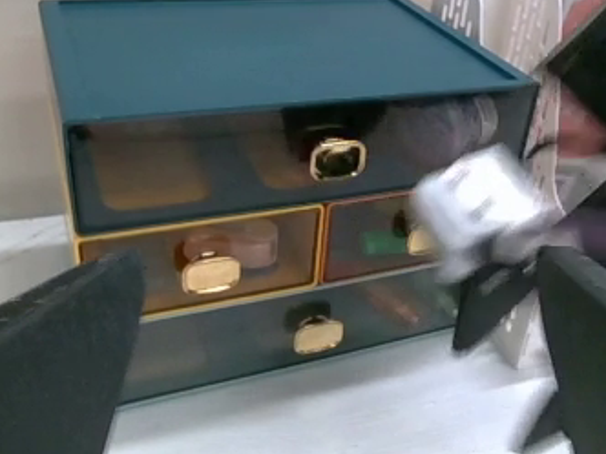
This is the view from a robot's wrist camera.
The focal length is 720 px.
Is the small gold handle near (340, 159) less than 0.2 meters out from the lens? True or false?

false

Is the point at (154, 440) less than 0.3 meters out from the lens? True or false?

false

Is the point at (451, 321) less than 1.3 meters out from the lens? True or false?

true

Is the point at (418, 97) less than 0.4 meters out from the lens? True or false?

false

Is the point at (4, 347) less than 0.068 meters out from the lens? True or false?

false

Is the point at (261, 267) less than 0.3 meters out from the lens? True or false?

false

